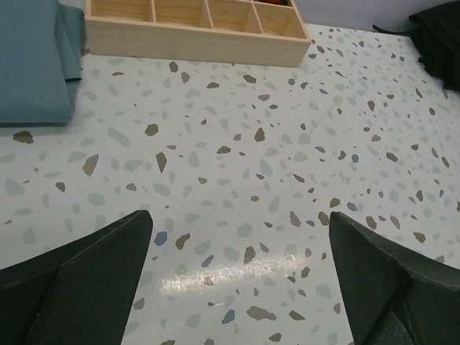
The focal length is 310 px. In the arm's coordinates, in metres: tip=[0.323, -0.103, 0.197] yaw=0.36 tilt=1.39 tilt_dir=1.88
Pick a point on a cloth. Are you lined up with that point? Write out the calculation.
Cloth: at (42, 38)
Going straight down, the gripper lands at: (194, 286)
Offset right in the image ≈ -0.196 m
Offset up in the image ≈ 0.235 m
Image right, in the arm's axes = (cos(yaw), sin(yaw)) = (cos(0.36), sin(0.36)) = (0.936, 0.352)
Image up, in the arm's axes = (-sin(yaw), cos(yaw)) = (-0.352, 0.936)
Move = offset right × image right + offset up × image up = -0.196 × (0.936, 0.352) + 0.235 × (-0.352, 0.936) = (-0.266, 0.151) m
New position = tip + move = (0.323, -0.103) + (-0.266, 0.151) = (0.057, 0.048) m
Distance to move = √((-0.266)² + 0.151²) = 0.306 m
Lined up (within 0.02 m)? 0.306 ≥ 0.02, so no
